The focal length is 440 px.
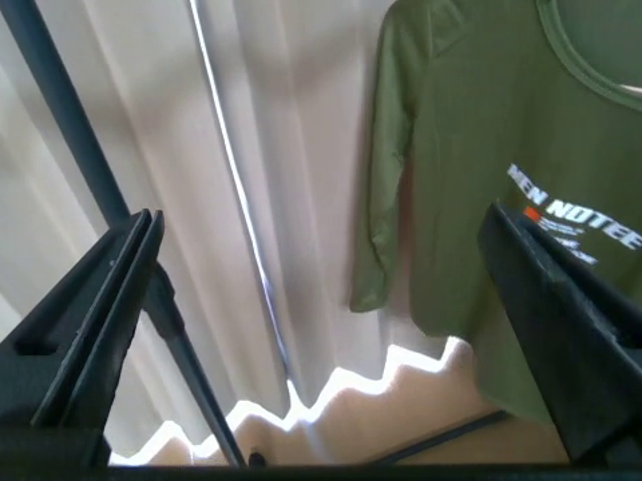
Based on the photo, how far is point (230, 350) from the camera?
0.786 m

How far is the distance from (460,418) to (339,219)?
24.73 inches

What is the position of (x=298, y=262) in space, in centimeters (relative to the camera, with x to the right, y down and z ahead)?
(-3.9, 3.5, 71.1)

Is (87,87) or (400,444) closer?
(87,87)

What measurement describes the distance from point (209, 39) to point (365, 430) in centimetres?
89.6

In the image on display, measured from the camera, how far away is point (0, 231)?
19.61 inches

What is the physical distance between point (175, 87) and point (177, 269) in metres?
0.278

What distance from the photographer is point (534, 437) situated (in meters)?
0.985

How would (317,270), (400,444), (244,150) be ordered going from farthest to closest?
(400,444) > (317,270) > (244,150)

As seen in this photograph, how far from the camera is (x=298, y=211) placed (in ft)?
2.116

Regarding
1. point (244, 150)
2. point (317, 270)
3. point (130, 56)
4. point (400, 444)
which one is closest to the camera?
point (130, 56)

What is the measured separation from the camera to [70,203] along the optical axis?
510 millimetres

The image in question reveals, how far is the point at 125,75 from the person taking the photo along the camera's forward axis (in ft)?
1.440

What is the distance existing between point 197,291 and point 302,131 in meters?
0.296

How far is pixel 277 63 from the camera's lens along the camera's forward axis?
49.1cm

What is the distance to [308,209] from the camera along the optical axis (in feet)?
2.122

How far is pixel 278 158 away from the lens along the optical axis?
57.3cm

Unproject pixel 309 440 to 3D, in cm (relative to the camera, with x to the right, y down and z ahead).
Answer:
(-3.0, 46.5, 101.2)

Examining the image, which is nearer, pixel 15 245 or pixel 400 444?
pixel 15 245

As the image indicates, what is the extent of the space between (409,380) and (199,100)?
870 mm

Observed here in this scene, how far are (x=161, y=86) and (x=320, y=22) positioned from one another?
187 millimetres

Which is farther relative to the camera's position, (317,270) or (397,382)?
(397,382)

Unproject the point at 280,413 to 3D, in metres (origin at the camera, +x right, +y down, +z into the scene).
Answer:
(-0.096, 0.395, 0.989)
